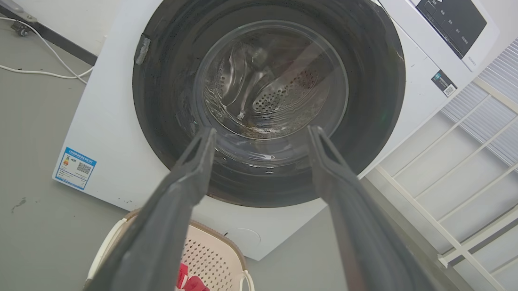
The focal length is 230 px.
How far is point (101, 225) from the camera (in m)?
0.545
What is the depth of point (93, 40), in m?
0.936
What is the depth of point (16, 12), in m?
0.832
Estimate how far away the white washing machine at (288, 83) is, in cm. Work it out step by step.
True size ≈ 62.4 cm
Endpoints: (116, 15), (411, 133)
Size in the image = √((411 - 116)² + (133 - 15)²) = 318 px
Distance = focal length · true size / size in the image = 230 · 62.4 / 318 = 45.1 cm
